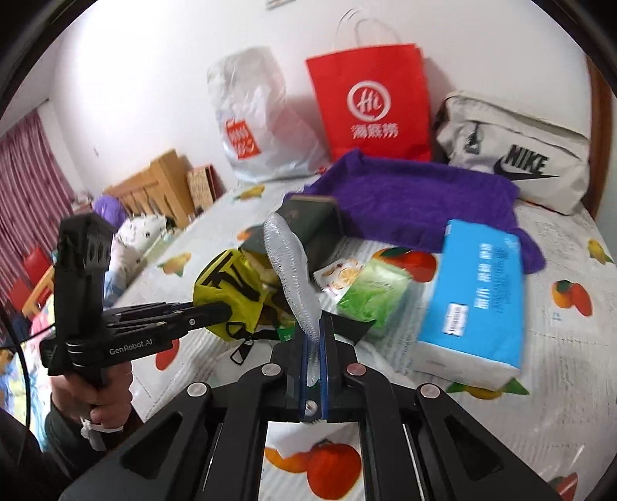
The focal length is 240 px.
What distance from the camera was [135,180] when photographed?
39.46 inches

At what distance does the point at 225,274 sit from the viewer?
0.740 ft

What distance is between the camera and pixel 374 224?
11.88 inches

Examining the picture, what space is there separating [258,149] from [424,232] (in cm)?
38.9

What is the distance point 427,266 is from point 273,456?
26.2 cm

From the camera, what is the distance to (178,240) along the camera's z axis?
18.32 inches

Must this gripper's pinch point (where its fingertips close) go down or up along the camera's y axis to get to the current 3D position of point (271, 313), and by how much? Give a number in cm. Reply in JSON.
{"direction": "down", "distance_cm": 2.2}

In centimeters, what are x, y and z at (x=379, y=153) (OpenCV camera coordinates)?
(13.9, -23.0, 45.4)

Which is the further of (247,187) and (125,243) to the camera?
(125,243)

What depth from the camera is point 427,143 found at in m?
0.39

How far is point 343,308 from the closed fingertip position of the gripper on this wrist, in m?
0.10

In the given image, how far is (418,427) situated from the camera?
2.07 inches

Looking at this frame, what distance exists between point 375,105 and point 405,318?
0.40m

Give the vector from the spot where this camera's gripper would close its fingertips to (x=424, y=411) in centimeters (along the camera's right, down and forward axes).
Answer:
(3.0, 0.6, -7.7)

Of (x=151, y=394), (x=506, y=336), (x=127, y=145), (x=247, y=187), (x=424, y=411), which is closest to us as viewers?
(x=424, y=411)

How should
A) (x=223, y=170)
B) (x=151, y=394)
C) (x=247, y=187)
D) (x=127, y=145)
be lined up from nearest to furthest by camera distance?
(x=151, y=394), (x=247, y=187), (x=223, y=170), (x=127, y=145)

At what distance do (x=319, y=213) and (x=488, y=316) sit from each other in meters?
0.22

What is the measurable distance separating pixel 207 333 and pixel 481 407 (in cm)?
30.6

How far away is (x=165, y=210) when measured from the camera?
1.09 meters

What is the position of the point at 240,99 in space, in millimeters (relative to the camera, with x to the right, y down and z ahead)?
(-152, -340, 394)

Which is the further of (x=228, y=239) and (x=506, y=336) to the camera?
(x=228, y=239)

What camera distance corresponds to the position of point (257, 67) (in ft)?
1.14

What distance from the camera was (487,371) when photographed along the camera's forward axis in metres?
0.13

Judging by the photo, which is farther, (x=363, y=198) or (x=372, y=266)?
(x=363, y=198)

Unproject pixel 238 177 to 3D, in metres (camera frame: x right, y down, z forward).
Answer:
(-0.206, -0.233, 0.600)

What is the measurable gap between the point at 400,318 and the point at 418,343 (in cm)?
7.7

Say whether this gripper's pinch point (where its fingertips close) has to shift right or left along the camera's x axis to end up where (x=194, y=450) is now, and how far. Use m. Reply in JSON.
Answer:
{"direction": "left", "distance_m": 0.031}
